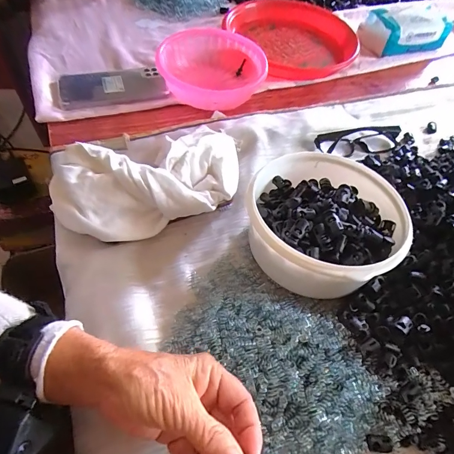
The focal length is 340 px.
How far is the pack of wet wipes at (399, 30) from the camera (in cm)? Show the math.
Edge pixels: (357, 33), (453, 24)
True span ~ 19.3 cm
Apparent span = sqrt((453 - 357)**2 + (33 - 24)**2) = 96 px
Depth = focal length * true span / apparent span = 340 * 19.3 / 96 = 68.4 cm
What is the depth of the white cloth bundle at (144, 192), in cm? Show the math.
Edge pixels: (50, 199), (239, 174)
True span ~ 22.6 cm
Apparent span = sqrt((239 - 50)**2 + (199 - 174)**2) = 191 px
Depth = focal length * true span / apparent span = 340 * 22.6 / 191 = 40.2 cm
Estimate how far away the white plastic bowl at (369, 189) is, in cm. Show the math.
Edge pixels: (248, 228), (413, 228)
True span ~ 18.1 cm
Apparent span = 413 - 248 = 165 px
Depth = focal length * true span / apparent span = 340 * 18.1 / 165 = 37.3 cm
